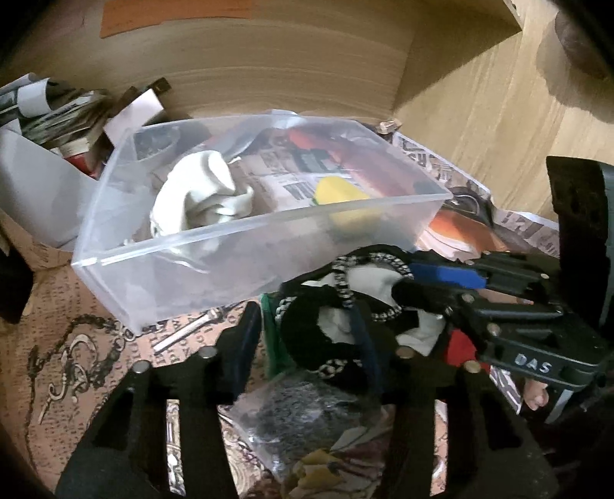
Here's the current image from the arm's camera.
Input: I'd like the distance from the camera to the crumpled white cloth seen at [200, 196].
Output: 13.5 cm
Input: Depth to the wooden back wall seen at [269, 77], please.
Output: 28.4 cm
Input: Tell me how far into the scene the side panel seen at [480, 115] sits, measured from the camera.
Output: 26.0 cm
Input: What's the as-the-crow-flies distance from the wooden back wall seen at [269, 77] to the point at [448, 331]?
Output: 37.7 cm
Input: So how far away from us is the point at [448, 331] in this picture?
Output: 10.8 cm
